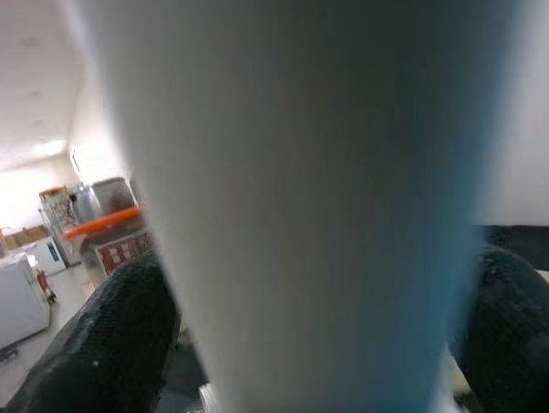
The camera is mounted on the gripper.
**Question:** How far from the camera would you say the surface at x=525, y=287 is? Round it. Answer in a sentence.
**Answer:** The surface at x=525, y=287 has a depth from the camera of 7 cm.

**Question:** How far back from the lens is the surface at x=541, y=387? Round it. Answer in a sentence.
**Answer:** Along the camera's viewing axis, the surface at x=541, y=387 is 6 cm out.

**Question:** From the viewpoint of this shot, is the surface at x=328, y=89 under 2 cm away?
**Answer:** No

